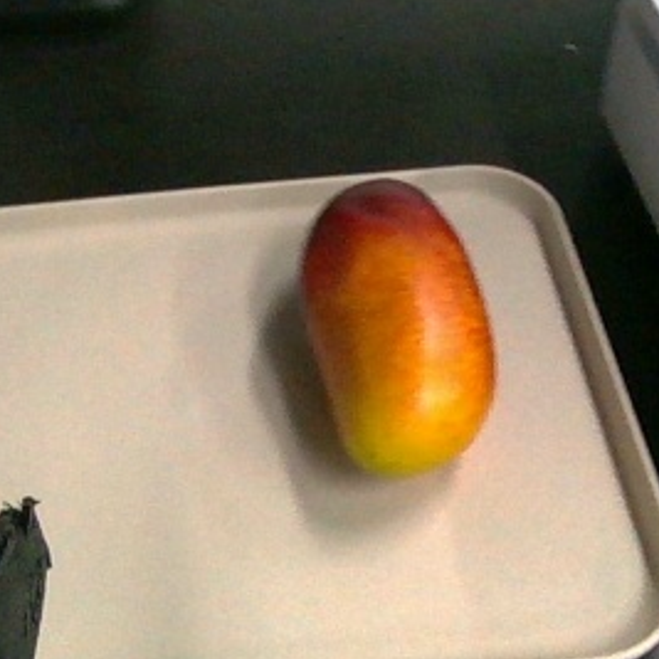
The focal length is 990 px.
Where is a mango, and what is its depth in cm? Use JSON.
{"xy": [398, 324], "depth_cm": 31.1}
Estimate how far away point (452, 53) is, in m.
0.51
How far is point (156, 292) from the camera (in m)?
0.40
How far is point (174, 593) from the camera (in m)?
0.31
